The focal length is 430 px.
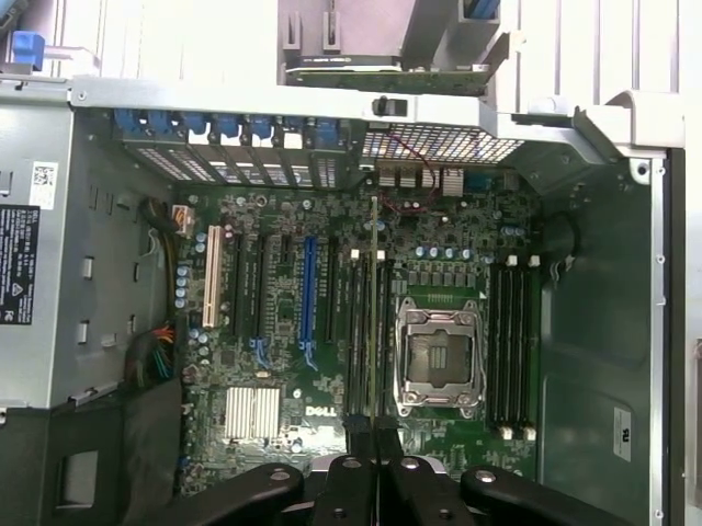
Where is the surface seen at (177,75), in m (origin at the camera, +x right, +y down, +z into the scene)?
(-0.163, -0.182, 0.403)

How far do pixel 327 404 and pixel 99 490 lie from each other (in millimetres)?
179

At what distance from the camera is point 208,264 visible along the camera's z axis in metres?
0.36

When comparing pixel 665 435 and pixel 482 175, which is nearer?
pixel 665 435

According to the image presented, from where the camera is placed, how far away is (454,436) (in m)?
0.37

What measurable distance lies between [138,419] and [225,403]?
10.0 centimetres

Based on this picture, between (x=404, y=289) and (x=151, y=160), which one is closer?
(x=151, y=160)

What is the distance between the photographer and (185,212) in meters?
0.36

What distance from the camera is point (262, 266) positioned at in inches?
14.74

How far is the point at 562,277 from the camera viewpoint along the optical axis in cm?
35.6

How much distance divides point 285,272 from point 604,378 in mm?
255

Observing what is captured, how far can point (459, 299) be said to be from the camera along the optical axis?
1.249 feet

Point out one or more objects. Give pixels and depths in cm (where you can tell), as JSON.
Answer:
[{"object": "ram", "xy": [373, 284]}, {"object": "empty CPU socket", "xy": [441, 356], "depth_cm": 37.6}]

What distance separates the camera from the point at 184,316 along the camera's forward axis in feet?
1.21

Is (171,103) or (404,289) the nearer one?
(171,103)

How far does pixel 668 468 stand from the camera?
0.757ft

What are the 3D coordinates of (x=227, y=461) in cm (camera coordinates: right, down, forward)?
(-10.5, 16.6, 36.6)

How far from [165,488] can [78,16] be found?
0.43 metres
